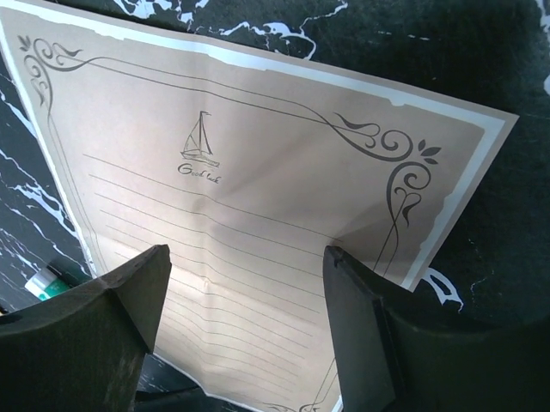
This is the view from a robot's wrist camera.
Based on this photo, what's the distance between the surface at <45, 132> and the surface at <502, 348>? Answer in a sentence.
The distance separating the surface at <45, 132> and the surface at <502, 348> is roughly 200 millimeters.
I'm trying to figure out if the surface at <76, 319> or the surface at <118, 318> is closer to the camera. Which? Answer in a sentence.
In the depth comparison of the surface at <76, 319> and the surface at <118, 318>, the closer one is the surface at <76, 319>.
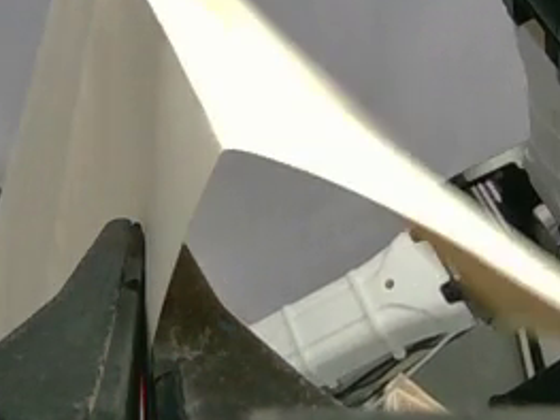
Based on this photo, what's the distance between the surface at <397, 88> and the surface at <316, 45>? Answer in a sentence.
The distance separating the surface at <397, 88> and the surface at <316, 45> is roughly 81 millimeters.
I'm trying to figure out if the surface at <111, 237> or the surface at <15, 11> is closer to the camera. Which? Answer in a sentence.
In the depth comparison of the surface at <111, 237> and the surface at <15, 11>, the closer one is the surface at <111, 237>.
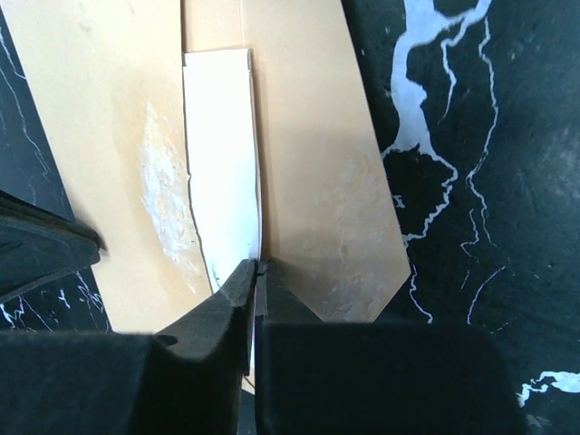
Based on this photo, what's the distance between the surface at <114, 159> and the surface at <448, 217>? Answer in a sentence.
The distance separating the surface at <114, 159> and the surface at <448, 217> is roughly 133 millimeters.
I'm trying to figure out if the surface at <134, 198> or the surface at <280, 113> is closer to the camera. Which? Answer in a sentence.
In the depth comparison of the surface at <134, 198> and the surface at <280, 113>, the closer one is the surface at <280, 113>.
